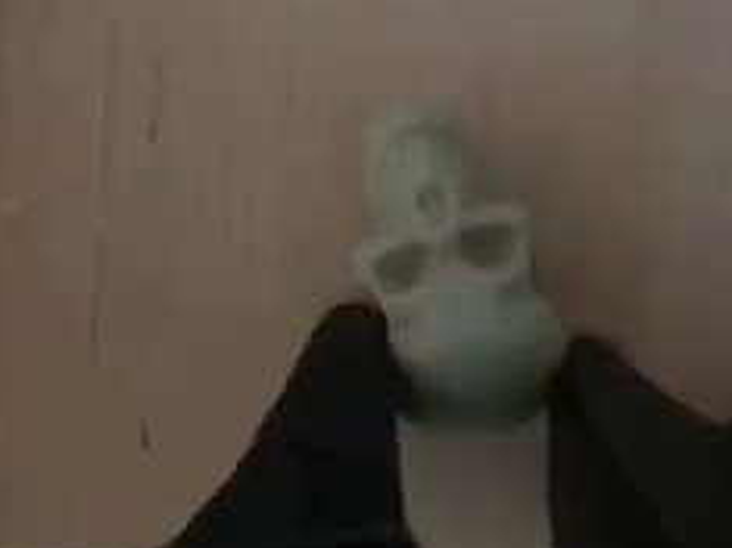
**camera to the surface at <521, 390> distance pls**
about 9.5 centimeters

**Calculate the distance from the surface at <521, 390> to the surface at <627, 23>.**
about 4.1 centimeters

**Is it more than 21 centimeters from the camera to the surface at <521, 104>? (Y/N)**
N

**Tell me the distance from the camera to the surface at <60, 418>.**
about 11.4 centimeters

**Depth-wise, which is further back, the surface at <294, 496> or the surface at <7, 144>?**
the surface at <7, 144>

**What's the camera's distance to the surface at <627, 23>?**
about 10.4 centimeters

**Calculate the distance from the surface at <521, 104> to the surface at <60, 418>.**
about 6.1 centimeters

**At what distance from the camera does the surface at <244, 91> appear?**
about 10.8 centimeters

